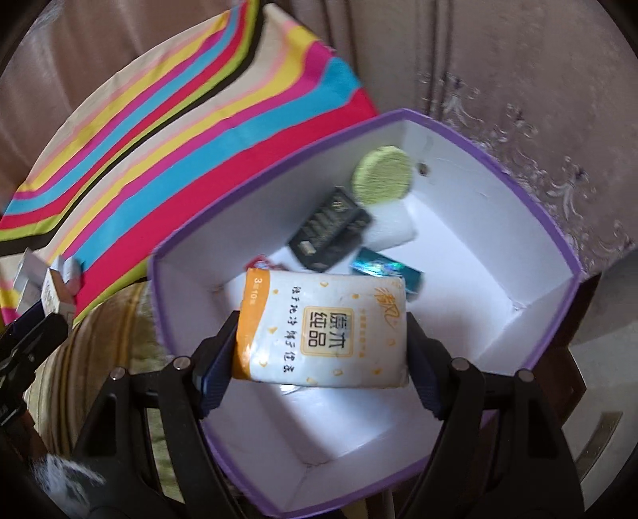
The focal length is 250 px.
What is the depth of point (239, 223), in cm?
22.6
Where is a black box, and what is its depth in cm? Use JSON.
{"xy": [329, 230], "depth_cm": 23.5}
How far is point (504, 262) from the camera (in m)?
0.213
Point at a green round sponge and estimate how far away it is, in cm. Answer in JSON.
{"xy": [383, 174], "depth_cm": 25.8}
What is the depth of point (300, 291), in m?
0.101
